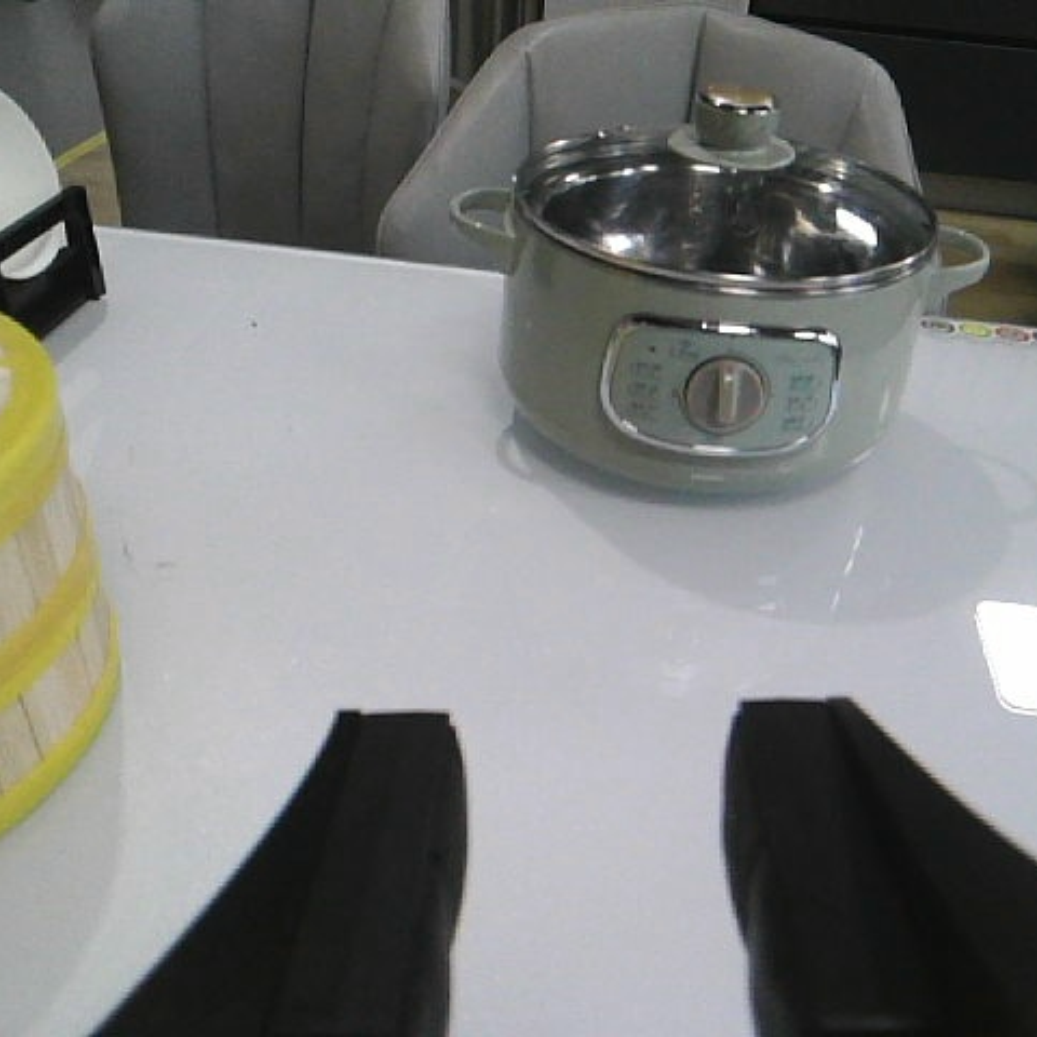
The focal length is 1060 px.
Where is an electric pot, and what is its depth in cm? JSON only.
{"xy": [722, 286], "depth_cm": 51.4}
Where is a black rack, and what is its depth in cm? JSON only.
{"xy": [39, 301], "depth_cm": 68.8}
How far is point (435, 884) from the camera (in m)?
0.086
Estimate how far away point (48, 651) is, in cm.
39.4
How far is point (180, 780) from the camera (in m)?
0.422
